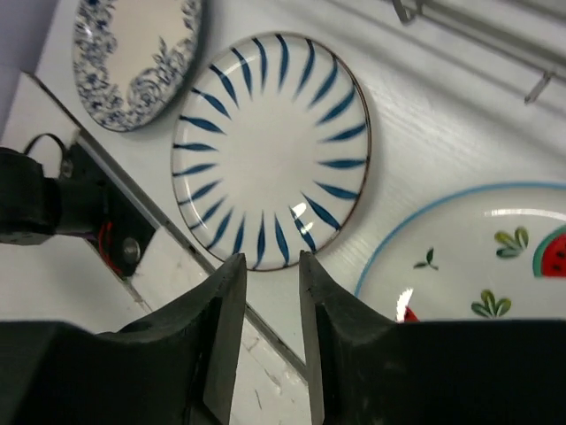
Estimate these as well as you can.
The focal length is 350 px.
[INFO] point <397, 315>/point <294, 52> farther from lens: point <294, 52>
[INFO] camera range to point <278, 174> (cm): 30.4
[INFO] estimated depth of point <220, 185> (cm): 33.4
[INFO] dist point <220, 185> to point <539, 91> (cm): 25.4
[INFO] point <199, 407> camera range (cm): 7.0
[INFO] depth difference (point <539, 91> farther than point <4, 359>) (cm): 17.7
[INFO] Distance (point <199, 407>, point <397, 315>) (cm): 20.6
